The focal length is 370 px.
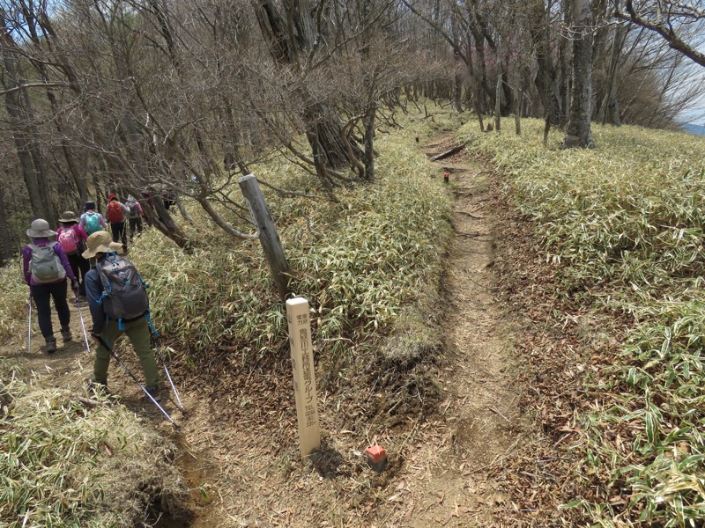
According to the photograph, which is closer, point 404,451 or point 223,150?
point 404,451

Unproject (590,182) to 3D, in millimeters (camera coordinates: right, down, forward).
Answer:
(3718, -1271, 5758)

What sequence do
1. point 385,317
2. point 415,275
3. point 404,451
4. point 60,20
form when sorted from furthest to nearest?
point 60,20
point 415,275
point 385,317
point 404,451

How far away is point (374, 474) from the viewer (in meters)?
3.40

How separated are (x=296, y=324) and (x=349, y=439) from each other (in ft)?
4.89

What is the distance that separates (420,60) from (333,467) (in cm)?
1567

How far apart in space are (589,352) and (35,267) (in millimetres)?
6952

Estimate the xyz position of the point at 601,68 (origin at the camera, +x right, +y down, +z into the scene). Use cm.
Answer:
(1449, -1141, 2148)

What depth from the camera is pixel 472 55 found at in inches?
853

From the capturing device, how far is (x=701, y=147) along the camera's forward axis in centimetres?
1109

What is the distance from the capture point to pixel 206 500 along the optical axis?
342 cm

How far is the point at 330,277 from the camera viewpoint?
518 centimetres

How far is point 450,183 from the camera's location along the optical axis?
1001 centimetres

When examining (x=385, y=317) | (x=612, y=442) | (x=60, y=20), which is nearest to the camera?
(x=612, y=442)

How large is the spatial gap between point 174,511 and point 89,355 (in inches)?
135

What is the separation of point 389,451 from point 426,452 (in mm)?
350

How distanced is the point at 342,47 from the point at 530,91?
18.7 meters

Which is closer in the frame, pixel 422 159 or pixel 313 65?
pixel 313 65

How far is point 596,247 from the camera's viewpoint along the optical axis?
4688mm

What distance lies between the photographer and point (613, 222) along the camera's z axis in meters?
4.82

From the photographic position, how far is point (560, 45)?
13180 millimetres

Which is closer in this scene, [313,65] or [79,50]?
[79,50]

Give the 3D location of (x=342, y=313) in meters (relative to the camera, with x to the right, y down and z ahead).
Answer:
(-0.13, 0.64, 4.72)
